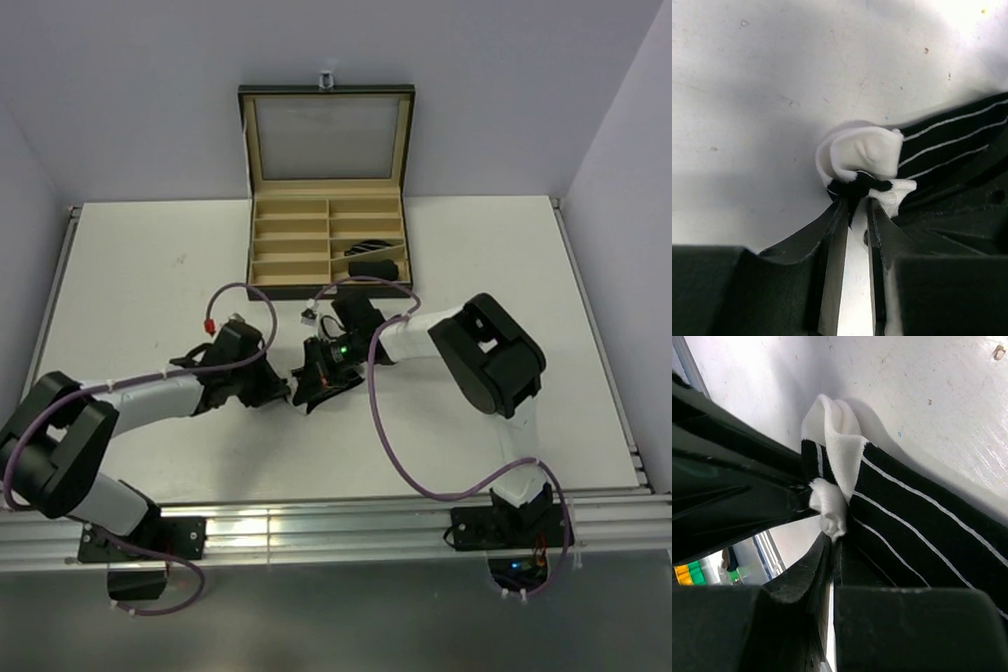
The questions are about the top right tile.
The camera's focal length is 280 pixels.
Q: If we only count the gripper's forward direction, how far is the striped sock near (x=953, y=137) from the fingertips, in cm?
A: 4.8 cm
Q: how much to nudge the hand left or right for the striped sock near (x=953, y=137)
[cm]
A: Right 6.0 cm
